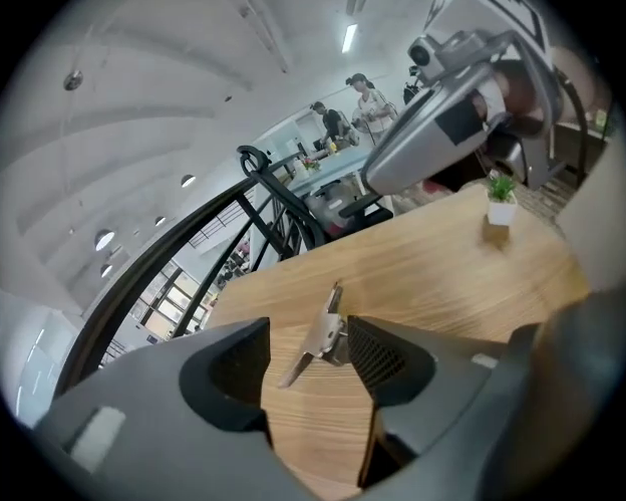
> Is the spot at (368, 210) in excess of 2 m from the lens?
No.
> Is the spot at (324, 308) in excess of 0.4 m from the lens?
No.
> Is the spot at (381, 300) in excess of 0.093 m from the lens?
Yes.
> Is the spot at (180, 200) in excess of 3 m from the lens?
Yes.
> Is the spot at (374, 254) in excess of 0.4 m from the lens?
No.
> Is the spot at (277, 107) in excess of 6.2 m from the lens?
No.
